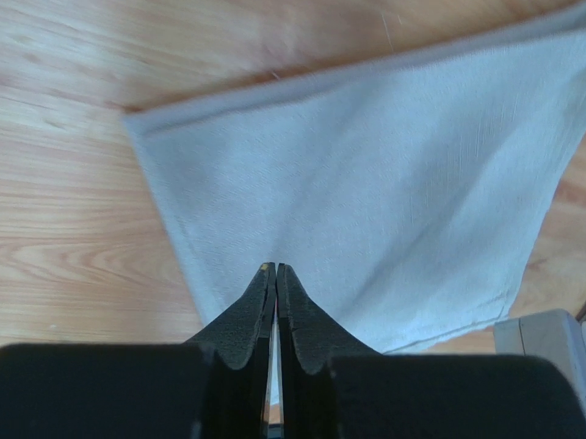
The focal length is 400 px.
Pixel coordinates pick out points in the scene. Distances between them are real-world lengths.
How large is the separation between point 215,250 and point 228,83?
9.1 centimetres

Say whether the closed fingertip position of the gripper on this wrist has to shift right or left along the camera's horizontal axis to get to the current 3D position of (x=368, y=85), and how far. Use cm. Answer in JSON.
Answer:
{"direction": "right", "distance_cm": 4.2}

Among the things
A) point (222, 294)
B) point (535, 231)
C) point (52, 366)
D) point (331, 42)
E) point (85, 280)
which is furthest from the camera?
point (535, 231)

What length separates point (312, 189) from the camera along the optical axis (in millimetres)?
215

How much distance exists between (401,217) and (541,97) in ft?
0.330

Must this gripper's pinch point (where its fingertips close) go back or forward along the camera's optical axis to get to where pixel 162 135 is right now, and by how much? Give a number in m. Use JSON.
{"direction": "forward", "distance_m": 0.022}

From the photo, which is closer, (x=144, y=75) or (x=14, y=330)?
(x=144, y=75)

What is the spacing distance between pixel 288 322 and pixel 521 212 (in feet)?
0.826

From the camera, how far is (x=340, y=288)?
264mm

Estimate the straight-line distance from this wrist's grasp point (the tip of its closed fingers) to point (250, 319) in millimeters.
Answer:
59

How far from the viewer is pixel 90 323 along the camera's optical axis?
0.714 feet

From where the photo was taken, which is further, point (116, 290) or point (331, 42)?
point (116, 290)

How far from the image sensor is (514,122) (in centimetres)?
23.0

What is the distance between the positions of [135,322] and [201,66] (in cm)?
15.0

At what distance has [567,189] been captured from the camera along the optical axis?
28.8 cm

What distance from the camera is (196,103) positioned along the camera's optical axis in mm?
169

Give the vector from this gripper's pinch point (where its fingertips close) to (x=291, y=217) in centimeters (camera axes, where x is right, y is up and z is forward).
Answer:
(0.5, 2.2, 7.2)

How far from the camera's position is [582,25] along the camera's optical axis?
0.210 metres

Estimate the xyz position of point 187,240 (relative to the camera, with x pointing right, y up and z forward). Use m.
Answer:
(-0.056, -0.011, 0.207)

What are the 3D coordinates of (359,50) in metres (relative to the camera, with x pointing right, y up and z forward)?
(0.029, 0.076, 0.179)

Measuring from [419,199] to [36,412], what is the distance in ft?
0.768

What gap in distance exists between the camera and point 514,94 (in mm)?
219

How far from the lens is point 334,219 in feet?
0.759

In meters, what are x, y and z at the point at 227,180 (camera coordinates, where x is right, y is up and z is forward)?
(-0.032, 0.019, 0.194)

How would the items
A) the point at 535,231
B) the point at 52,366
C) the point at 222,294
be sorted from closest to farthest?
the point at 52,366
the point at 222,294
the point at 535,231

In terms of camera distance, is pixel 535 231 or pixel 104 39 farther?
pixel 535 231

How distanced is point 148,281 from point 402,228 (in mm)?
155
